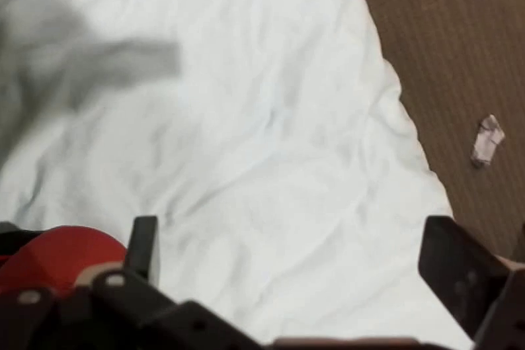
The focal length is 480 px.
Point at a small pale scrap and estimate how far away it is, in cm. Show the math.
Pixel: (488, 142)
Edge pixels: (473, 164), (497, 120)
Apparent span = sqrt((497 - 473)^2 + (164 - 120)^2) = 50 px
Real span ≈ 16.5 cm
Distance from the camera = focal length * real span / apparent span = 480 * 16.5 / 50 = 158.4 cm
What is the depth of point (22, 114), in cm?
43.0
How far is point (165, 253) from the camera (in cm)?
50.6
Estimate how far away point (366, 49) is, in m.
0.51
